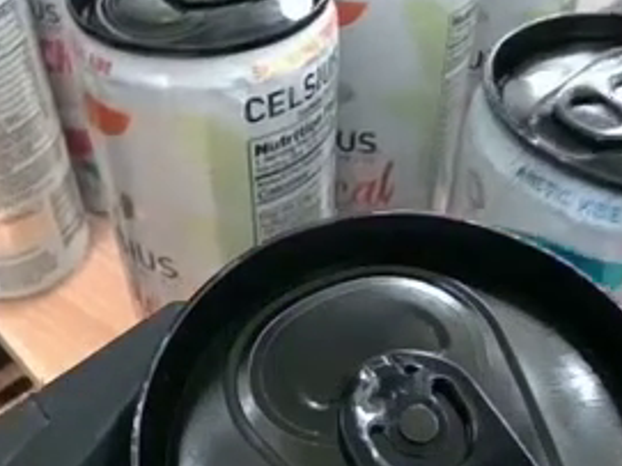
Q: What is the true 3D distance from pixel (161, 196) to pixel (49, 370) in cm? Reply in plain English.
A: The distance of pixel (161, 196) from pixel (49, 370) is about 14.4 cm.
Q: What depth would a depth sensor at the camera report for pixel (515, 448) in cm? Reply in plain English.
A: The estimated depth of pixel (515, 448) from the camera is 7.0 cm.
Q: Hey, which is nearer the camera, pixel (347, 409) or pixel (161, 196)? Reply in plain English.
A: Between pixel (347, 409) and pixel (161, 196), the one more in the foreground is pixel (347, 409).
